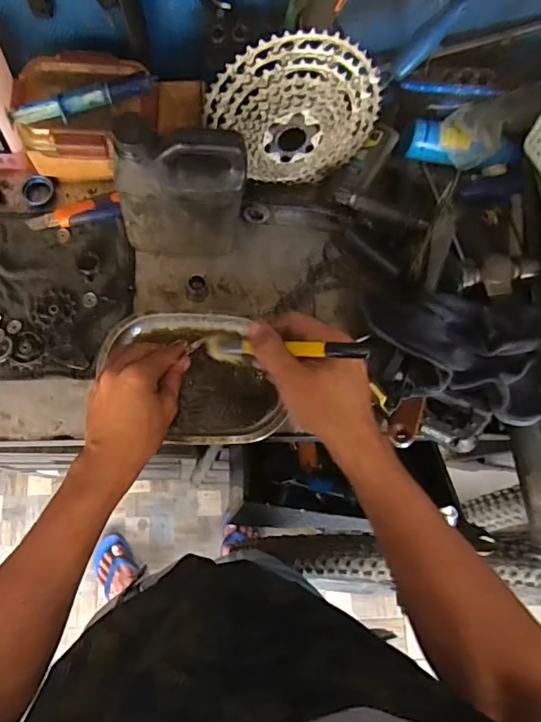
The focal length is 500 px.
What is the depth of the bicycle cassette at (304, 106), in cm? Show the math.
Opposite edges: (203, 106), (380, 106)
Real span ≈ 19.4 cm
Span in pixels = 380 - 203 = 177 px
Distance from the camera = focal length · real span / span in pixels = 500 · 19.4 / 177 = 54.8 cm
